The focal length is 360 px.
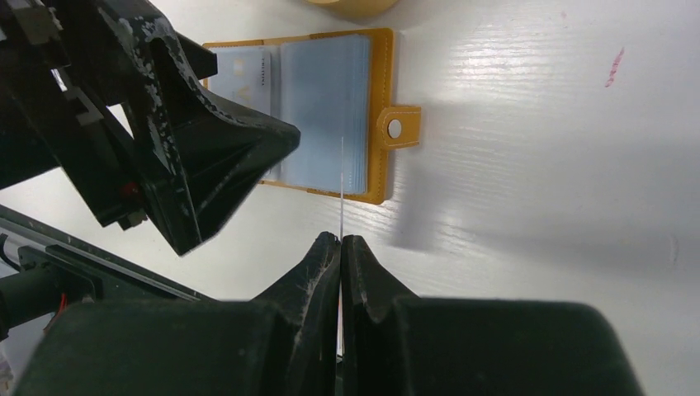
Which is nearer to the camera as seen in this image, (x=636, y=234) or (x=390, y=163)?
(x=636, y=234)

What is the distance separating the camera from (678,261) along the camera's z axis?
0.542 feet

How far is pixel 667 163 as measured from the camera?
0.527 ft

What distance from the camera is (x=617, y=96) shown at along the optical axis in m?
0.164

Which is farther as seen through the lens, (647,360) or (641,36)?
(647,360)

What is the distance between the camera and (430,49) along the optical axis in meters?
0.200

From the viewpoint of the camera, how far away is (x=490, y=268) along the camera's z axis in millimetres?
207

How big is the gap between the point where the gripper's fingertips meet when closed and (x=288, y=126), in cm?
6.8

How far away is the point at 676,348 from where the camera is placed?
0.172 meters

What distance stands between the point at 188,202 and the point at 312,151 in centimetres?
11.2

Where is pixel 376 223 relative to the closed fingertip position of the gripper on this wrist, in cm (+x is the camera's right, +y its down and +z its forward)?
(2.2, 0.0, 8.8)

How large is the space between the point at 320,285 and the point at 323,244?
1.39 inches

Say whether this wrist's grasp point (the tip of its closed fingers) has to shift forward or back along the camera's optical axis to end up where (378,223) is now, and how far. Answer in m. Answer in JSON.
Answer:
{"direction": "forward", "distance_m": 0.087}

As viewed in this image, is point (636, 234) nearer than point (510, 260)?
Yes

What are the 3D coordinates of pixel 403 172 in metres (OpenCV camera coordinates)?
(0.035, -0.015, 0.221)

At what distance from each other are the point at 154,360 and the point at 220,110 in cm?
12.4

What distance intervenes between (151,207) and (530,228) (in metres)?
0.185

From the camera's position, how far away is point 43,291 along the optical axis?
0.450m

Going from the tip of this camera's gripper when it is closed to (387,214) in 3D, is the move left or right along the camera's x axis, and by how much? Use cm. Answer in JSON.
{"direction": "right", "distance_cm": 2.9}

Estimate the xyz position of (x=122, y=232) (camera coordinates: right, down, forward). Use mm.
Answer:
(-247, 39, 388)

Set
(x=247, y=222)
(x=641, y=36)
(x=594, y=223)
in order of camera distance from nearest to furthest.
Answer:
(x=641, y=36) → (x=594, y=223) → (x=247, y=222)

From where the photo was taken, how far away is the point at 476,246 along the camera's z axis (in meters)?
0.208

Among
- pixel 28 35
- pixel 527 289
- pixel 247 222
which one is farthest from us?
pixel 247 222

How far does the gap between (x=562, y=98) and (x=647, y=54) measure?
3.6 centimetres

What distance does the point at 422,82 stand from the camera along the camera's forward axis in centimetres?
20.5

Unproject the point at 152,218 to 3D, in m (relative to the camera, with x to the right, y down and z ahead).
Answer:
(-0.082, 0.009, 0.148)

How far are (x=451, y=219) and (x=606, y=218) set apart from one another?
3.02 inches
